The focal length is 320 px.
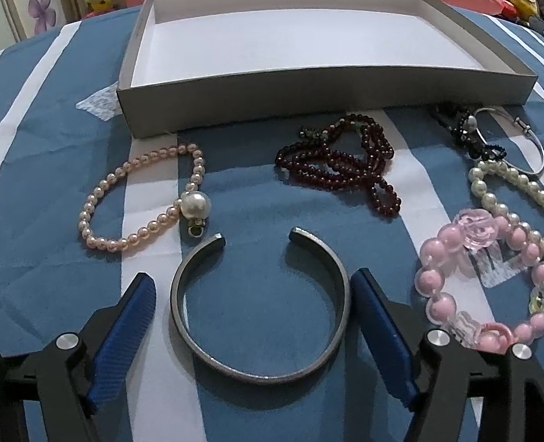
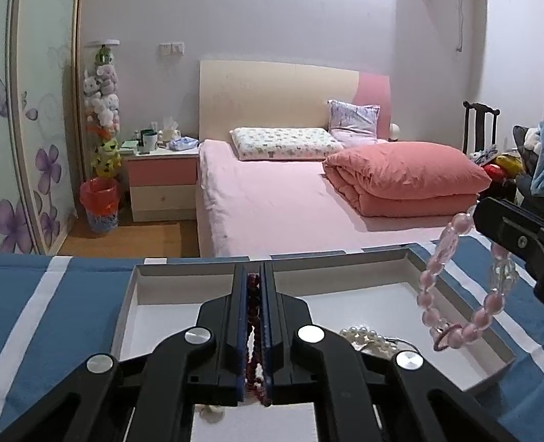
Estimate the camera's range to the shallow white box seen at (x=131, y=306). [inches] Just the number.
11.0

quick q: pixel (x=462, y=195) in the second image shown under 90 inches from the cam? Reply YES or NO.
YES

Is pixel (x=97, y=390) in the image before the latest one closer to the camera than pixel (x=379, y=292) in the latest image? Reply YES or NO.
YES

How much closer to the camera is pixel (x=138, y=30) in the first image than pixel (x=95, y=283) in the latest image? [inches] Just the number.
4.9

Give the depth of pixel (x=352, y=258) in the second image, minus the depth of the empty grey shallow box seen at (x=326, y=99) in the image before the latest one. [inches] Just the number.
7.5

